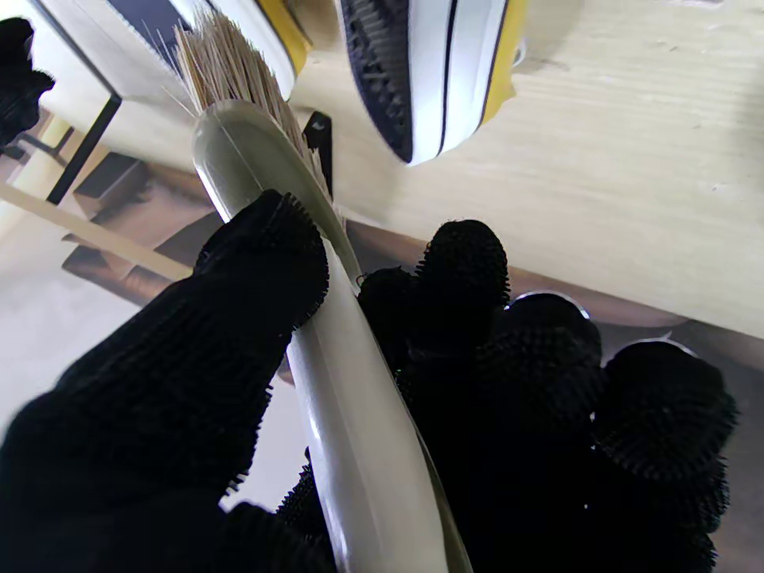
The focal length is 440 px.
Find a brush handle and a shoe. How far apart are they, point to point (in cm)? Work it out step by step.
Brush handle: at (374, 482), depth ≈ 7.8 cm
Shoe: at (434, 48), depth ≈ 13.1 cm
Gap across the image ≈ 11.0 cm
Depth gap = 13.1 − 7.8 = 5.3 cm
Total distance = √(gap across the image² + depth gap²) = √(11.0² + 5.3²) = 12.2 cm
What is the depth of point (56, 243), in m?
0.659
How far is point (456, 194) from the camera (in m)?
0.367
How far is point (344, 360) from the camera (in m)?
0.088
